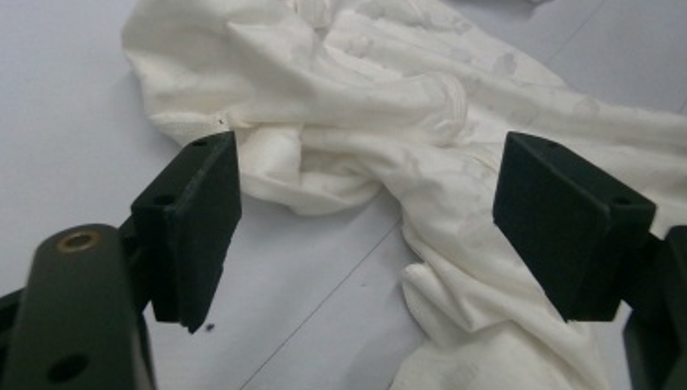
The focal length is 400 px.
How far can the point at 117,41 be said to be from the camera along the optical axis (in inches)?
8.59

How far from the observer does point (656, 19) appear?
32.8 cm

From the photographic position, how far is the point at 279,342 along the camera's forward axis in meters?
0.168

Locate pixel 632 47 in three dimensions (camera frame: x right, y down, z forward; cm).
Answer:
(22.3, -11.4, 30.7)

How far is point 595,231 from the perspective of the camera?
7.8cm

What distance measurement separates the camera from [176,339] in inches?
6.35

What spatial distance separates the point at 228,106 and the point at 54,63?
0.313 ft

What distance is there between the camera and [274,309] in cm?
17.4

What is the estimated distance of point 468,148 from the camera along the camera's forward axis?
0.225 meters

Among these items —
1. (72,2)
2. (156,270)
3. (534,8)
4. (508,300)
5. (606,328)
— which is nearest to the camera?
(156,270)

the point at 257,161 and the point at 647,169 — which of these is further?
the point at 647,169

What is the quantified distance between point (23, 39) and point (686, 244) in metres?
0.280

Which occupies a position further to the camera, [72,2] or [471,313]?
[72,2]

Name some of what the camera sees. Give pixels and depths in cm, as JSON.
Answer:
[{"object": "suit", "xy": [386, 95], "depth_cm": 19.5}]

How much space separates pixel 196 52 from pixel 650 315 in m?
0.197

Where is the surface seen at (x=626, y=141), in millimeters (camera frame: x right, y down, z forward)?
(180, -34, 253)

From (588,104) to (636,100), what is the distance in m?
0.054

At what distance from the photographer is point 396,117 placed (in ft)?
0.657
